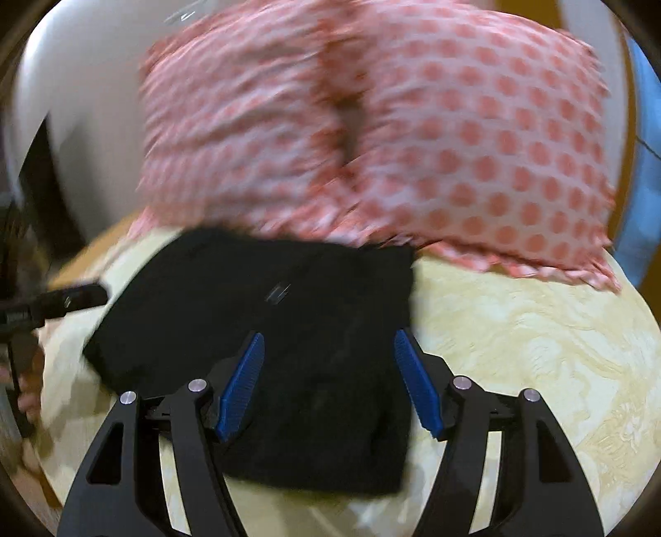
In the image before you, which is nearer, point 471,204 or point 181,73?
point 471,204

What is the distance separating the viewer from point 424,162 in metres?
0.25

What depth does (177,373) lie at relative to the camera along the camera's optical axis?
0.16 meters

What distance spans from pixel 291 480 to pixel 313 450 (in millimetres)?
23

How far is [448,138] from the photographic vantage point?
8.95 inches

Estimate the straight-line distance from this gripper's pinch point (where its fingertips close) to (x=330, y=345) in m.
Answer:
0.04

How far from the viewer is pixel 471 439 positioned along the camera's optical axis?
48 millimetres

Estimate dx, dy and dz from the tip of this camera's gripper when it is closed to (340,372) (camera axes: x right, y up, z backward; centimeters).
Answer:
(0.5, -2.7, -2.0)

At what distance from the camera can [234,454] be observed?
11.4 centimetres

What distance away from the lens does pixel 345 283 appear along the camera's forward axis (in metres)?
0.20

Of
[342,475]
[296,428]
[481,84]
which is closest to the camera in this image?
[342,475]

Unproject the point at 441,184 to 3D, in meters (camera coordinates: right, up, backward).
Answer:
(0.124, 0.095, -0.255)

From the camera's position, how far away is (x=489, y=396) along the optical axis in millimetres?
68

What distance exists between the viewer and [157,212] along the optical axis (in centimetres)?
42.0

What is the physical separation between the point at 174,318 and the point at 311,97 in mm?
342

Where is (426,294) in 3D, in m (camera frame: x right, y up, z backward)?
(0.096, -0.025, -0.239)

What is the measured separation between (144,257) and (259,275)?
27.4 centimetres

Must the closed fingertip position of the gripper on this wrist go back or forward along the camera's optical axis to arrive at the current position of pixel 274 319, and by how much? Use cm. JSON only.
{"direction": "forward", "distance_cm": 5.7}

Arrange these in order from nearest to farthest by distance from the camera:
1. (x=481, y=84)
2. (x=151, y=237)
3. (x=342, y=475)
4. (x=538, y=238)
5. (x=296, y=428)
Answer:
(x=342, y=475), (x=296, y=428), (x=481, y=84), (x=538, y=238), (x=151, y=237)

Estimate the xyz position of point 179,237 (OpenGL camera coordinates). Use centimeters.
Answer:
(-20.3, 4.3, -30.1)

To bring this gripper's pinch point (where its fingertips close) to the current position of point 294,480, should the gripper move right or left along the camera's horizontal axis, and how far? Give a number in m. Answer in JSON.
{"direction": "left", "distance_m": 0.020}

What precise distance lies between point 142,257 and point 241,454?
0.38 metres

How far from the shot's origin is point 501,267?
0.26 m

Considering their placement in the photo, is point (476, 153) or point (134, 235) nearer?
point (476, 153)

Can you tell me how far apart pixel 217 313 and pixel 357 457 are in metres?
0.15

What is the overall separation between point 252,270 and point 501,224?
0.908ft
